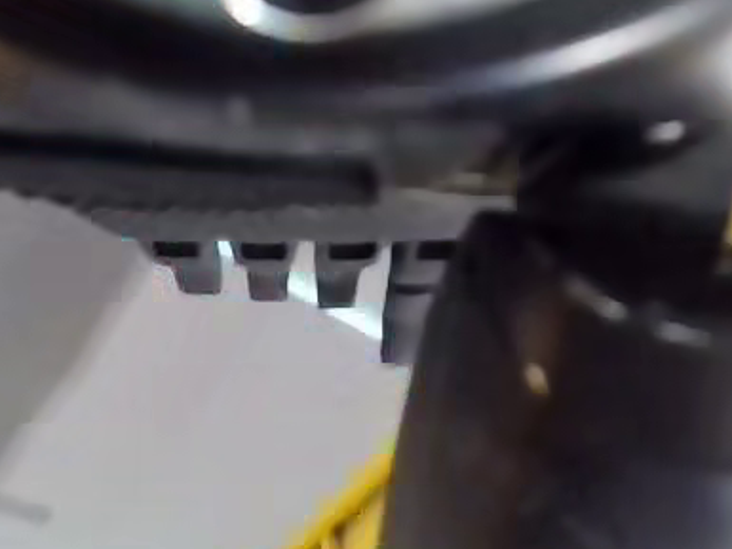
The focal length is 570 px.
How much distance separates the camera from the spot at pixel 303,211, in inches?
2.7 in from the camera.
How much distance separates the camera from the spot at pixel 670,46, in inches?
1.8 in from the camera.
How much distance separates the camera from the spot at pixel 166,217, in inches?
3.0 in from the camera.
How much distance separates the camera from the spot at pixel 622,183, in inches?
2.0 in from the camera.
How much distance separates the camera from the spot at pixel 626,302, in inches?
1.8 in from the camera.
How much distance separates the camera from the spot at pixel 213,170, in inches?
2.1 in from the camera.
